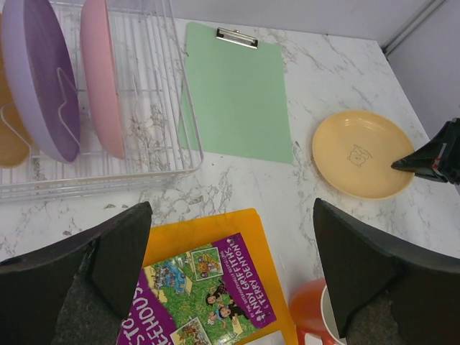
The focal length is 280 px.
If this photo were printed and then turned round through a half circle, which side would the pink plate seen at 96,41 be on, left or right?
Right.

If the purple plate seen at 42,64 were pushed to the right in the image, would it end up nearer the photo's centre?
Yes.

